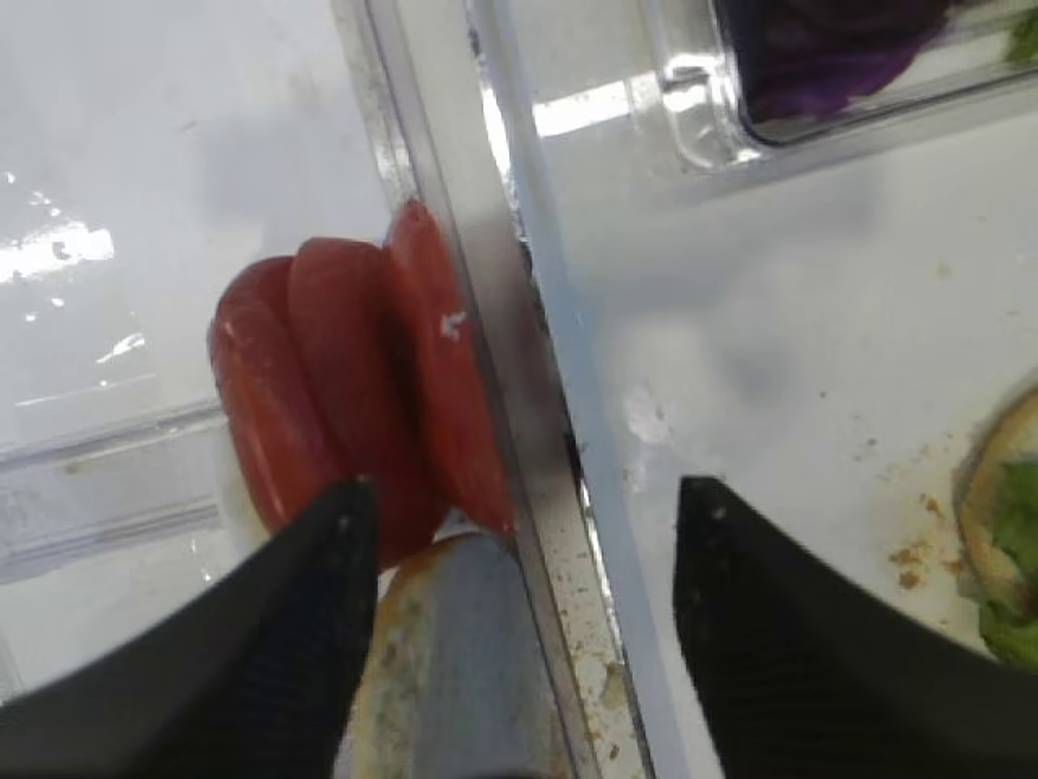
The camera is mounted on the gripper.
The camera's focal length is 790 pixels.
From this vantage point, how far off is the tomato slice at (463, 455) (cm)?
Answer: approximately 17.1 cm
